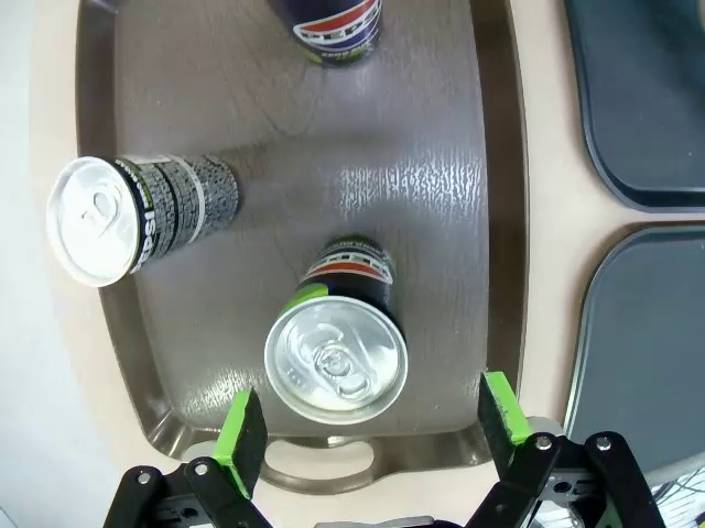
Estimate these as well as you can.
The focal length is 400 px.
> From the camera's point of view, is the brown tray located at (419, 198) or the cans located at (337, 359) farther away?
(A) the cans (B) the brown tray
(B) the brown tray
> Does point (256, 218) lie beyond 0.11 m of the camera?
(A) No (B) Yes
(B) Yes
